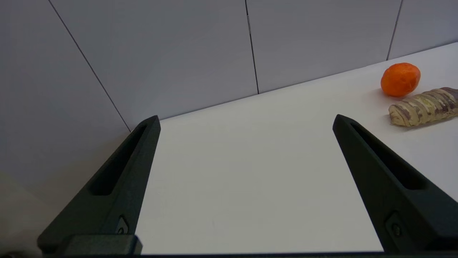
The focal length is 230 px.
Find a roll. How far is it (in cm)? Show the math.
Position in the image: (424, 106)
Edge pixels: (421, 93), (428, 123)
Size in pixels = √((428 − 421)² + (123 − 93)²) = 31 px
Physical size ≈ 6.6 cm
Distance = focal length × physical size / size in pixels = 230 × 6.6 / 31 = 49.0 cm
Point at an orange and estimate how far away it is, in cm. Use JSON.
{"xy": [400, 79], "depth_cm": 51.8}
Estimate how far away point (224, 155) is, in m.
0.525
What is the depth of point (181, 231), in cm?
40.6
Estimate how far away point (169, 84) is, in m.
0.627
